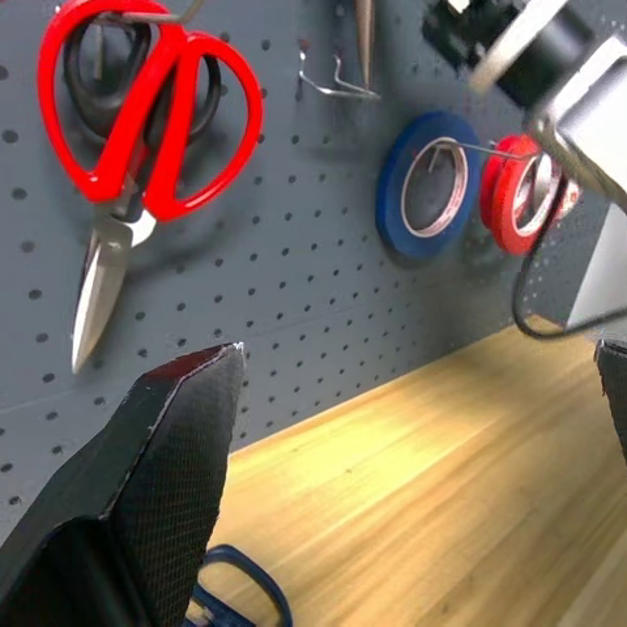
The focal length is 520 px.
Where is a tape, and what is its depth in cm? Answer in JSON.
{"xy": [425, 133], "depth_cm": 36.6}
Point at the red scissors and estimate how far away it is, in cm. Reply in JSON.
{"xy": [144, 123], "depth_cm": 21.0}
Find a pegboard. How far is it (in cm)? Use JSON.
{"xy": [280, 268], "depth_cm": 35.4}
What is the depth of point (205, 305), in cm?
32.3
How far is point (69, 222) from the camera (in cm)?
24.5
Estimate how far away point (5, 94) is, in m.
0.207
